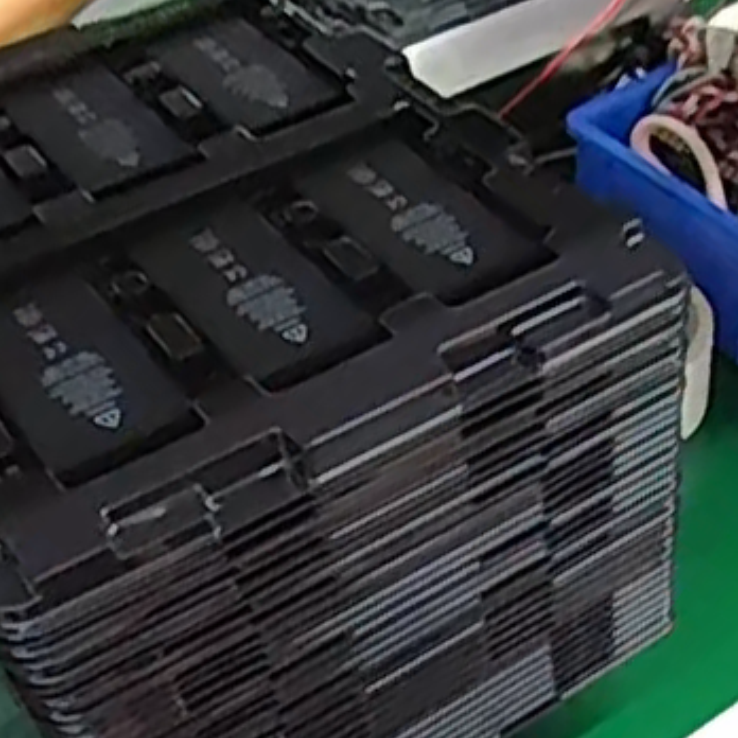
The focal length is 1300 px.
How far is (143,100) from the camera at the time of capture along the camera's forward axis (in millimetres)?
500

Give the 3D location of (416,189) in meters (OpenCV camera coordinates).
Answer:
(0.016, -0.058, 0.434)

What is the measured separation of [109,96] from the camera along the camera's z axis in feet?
1.661

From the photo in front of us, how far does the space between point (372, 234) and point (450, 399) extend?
80 millimetres

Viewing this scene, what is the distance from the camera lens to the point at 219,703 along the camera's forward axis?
37.1 centimetres

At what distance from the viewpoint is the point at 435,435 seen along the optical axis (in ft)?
1.186

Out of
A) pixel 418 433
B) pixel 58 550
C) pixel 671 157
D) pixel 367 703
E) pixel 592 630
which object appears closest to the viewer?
pixel 58 550

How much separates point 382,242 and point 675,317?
93 millimetres

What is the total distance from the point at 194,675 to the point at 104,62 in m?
0.272

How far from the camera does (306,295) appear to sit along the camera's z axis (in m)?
0.399

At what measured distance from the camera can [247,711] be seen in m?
0.380

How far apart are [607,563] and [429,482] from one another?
4.00 inches

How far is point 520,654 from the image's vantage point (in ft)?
1.430

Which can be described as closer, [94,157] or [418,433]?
[418,433]

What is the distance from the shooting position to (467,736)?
17.41 inches

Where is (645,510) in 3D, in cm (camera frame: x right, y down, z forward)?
(9.5, 4.8, 43.9)

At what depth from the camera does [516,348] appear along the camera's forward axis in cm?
37.0

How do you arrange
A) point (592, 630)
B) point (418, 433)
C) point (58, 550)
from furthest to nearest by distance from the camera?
point (592, 630) > point (418, 433) > point (58, 550)

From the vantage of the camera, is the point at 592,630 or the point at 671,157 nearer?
the point at 592,630

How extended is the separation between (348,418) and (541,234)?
9.6cm

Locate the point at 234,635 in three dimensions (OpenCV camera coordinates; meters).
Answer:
(-0.037, 0.074, 0.361)

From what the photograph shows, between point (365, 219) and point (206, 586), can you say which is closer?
point (206, 586)

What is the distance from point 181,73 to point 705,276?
0.294m
